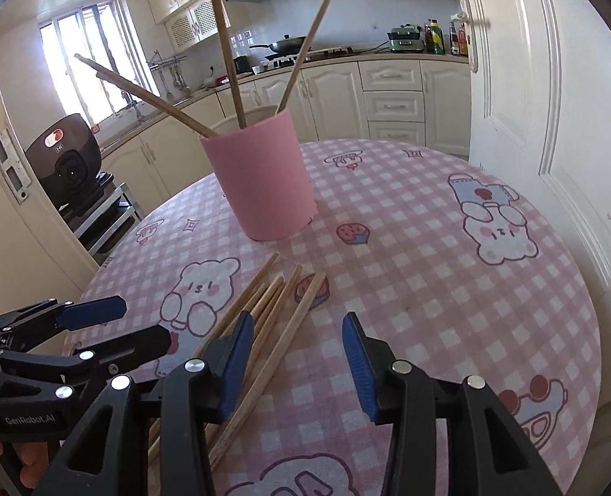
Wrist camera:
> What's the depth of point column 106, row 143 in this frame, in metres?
1.486 m, roughly.
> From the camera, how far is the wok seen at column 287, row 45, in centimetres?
153.0 cm or so.
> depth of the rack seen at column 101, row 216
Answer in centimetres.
71.1 cm or so.
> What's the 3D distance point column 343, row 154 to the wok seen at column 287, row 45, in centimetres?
Roughly 187.2 cm in a straight line.
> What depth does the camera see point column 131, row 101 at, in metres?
About 1.547 m.
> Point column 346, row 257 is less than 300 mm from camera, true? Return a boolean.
True
